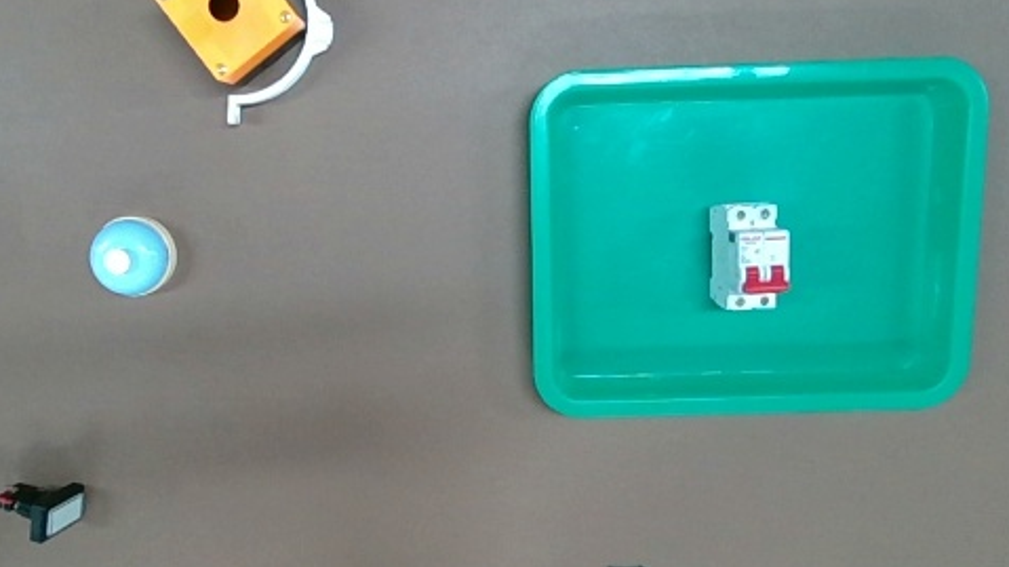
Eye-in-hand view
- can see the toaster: Nope
- the green tray located at column 626, row 348 width: 331 mm
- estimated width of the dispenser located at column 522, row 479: No dispenser in view
